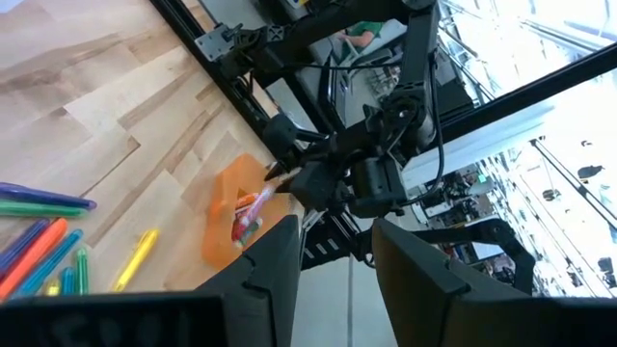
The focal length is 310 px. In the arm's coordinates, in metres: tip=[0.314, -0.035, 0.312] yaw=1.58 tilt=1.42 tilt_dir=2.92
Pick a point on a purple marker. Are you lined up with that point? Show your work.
Purple marker: at (13, 192)
Spot straight below the gripper: below the image
Gap right in the image: about -0.073 m
Gap up in the image: about 0.137 m
Image right, in the arm's axes = (cos(yaw), sin(yaw)) = (cos(1.58), sin(1.58)) = (-0.009, 1.000)
Image up, in the arm's axes = (-sin(yaw), cos(yaw)) = (-1.000, -0.009)
Move = gap right * image right + gap up * image up = -0.073 * (-0.009, 1.000) + 0.137 * (-1.000, -0.009) = (-0.136, -0.074) m
New position = tip + move = (0.314, -0.035) + (-0.136, -0.074) = (0.178, -0.109) m
Length of the move = sqrt((-0.136)^2 + (-0.074)^2) = 0.155 m
Lined up (within 0.02 m)? 0.155 >= 0.02, so no
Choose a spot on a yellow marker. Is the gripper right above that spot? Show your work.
Yellow marker: at (150, 235)
Spot straight below the gripper: below the image
Gap right in the image: about 0.055 m
Gap up in the image: about 0.185 m
Image right, in the arm's axes = (cos(yaw), sin(yaw)) = (cos(1.58), sin(1.58)) = (-0.009, 1.000)
Image up, in the arm's axes = (-sin(yaw), cos(yaw)) = (-1.000, -0.009)
Move = gap right * image right + gap up * image up = 0.055 * (-0.009, 1.000) + 0.185 * (-1.000, -0.009) = (-0.185, 0.053) m
New position = tip + move = (0.314, -0.035) + (-0.185, 0.053) = (0.129, 0.018) m
Length of the move = sqrt((-0.185)^2 + 0.053^2) = 0.192 m
Lined up (within 0.02 m)? 0.192 >= 0.02, so no
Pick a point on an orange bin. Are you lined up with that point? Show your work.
Orange bin: at (238, 181)
Spot straight below the gripper: below the image
Gap right in the image: about 0.110 m
Gap up in the image: about 0.314 m
Image right, in the arm's axes = (cos(yaw), sin(yaw)) = (cos(1.58), sin(1.58)) = (-0.009, 1.000)
Image up, in the arm's axes = (-sin(yaw), cos(yaw)) = (-1.000, -0.009)
Move = gap right * image right + gap up * image up = 0.110 * (-0.009, 1.000) + 0.314 * (-1.000, -0.009) = (-0.315, 0.107) m
New position = tip + move = (0.314, -0.035) + (-0.315, 0.107) = (-0.001, 0.072) m
Length of the move = sqrt((-0.315)^2 + 0.107^2) = 0.333 m
Lined up (within 0.02 m)? 0.333 >= 0.02, so no
